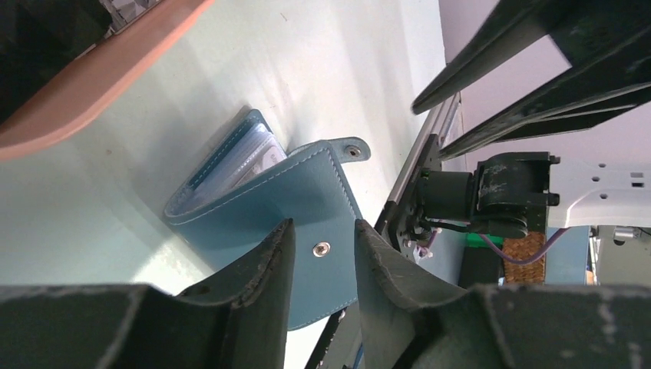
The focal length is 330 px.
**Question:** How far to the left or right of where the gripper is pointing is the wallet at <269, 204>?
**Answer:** left by 2 centimeters

